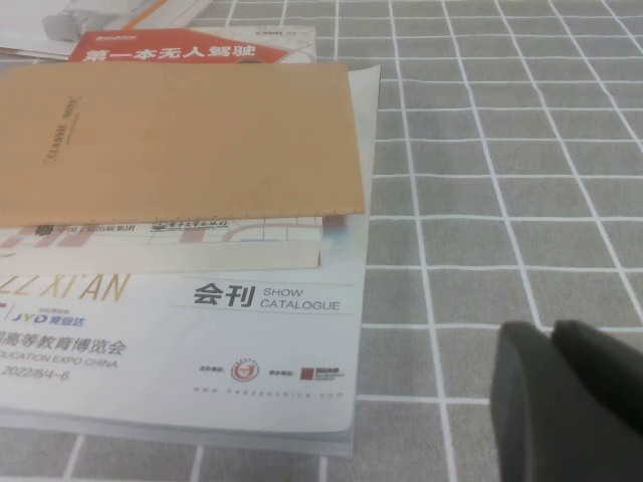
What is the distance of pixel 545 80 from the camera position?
44.8 centimetres

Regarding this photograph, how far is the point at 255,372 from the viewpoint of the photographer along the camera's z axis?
25.5cm

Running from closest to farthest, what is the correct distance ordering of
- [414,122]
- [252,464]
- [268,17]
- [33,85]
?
[252,464], [33,85], [414,122], [268,17]

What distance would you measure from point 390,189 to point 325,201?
0.07m

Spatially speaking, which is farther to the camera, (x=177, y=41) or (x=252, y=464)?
(x=177, y=41)

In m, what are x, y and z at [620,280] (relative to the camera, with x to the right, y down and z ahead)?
(0.150, 0.016, 0.299)

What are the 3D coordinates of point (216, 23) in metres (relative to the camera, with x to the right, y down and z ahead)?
(-0.086, -0.200, 0.543)

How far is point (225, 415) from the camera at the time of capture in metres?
0.24

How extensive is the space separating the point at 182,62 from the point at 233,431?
0.922ft

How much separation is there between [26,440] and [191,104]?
201mm

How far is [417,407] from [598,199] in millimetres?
178

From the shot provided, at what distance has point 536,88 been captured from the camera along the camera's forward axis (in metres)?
0.44

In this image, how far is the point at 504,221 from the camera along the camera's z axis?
0.33m

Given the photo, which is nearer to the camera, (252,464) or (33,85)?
(252,464)

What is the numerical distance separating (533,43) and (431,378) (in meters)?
0.35

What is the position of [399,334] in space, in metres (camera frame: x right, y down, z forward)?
(0.039, 0.040, 0.277)

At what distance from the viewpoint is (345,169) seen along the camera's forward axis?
31.4 cm

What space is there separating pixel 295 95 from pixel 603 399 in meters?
0.31

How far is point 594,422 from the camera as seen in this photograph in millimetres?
74

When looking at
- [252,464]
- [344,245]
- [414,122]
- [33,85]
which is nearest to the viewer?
[252,464]

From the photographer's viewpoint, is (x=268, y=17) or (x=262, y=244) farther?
(x=268, y=17)

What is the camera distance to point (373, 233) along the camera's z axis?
0.33 meters

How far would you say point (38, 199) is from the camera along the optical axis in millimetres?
304
